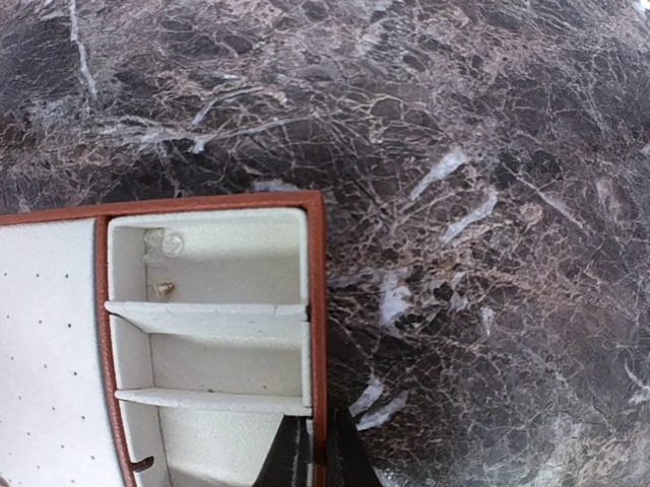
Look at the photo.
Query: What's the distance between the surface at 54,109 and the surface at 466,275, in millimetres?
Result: 170 millimetres
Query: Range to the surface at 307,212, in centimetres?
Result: 7.9 centimetres
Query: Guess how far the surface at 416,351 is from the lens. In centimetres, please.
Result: 9.8 centimetres
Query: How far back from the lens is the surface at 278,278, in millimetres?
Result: 97 millimetres
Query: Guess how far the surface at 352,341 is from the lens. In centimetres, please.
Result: 9.9 centimetres
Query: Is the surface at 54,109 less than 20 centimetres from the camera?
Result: Yes
